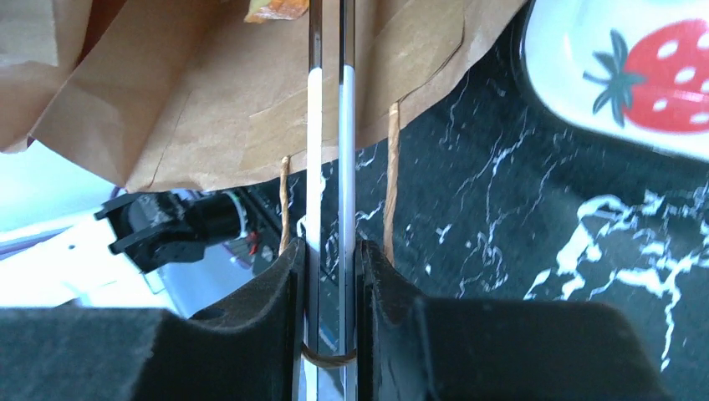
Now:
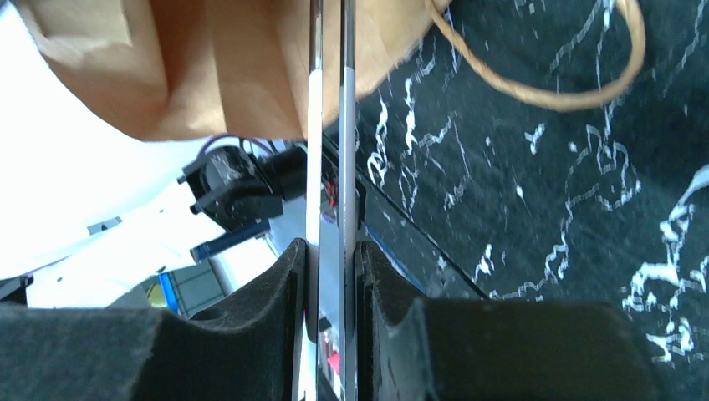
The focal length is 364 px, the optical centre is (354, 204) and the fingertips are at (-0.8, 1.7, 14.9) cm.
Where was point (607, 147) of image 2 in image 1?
[489, 249]
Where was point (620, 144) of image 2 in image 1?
[498, 248]
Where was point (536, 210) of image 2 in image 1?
[438, 284]
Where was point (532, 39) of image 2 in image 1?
[448, 166]
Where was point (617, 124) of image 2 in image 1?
[496, 235]
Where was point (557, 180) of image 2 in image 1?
[456, 265]
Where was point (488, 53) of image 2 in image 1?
[416, 166]
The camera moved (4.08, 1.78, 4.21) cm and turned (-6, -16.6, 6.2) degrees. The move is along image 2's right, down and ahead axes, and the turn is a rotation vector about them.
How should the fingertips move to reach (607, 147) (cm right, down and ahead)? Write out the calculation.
Match in image 1: (489, 249)
Lens distortion: small
With the camera's turn undone = (489, 249) rotated by (6, 16.6, -6.2) degrees = (629, 191)
Disparity in y = 191 - 147 = 44 px
Pixels from centre = 191 - 204 = -13 px
Depth = (focal length * move down - pixels from centre * move ahead) / disparity = (364 * 1.78 - (-13) * 4.21) / 44 = (647.92 - (-54.73)) / 44 = 702.65 / 44 = 16.0 cm
Right of the camera: about 11.3 cm
Down from the camera: about -2.5 cm
Offset = (right, down, depth) - fingertips = (11.3, -2.5, 16.0) - (-0.8, 1.7, 14.9) = (12.1, -4.2, 1.1) cm
Would the fingertips close on that exact spot? no
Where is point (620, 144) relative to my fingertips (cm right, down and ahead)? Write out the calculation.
Match in image 1: (498, 248)
Lens distortion: small
With the camera's turn undone = (498, 248) rotated by (6, 16.6, -6.2) degrees = (642, 189)
Disparity in y = 189 - 144 = 45 px
Pixels from centre = 189 - 204 = -15 px
Depth = (focal length * move down - pixels from centre * move ahead) / disparity = (364 * 1.78 - (-15) * 4.21) / 45 = (647.92 - (-63.15)) / 45 = 711.07 / 45 = 15.8 cm
Right of the camera: about 11.7 cm
Down from the camera: about -2.6 cm
Offset = (right, down, depth) - fingertips = (11.7, -2.6, 15.8) - (-0.8, 1.7, 14.9) = (12.5, -4.3, 0.9) cm
Would the fingertips close on that exact spot? no
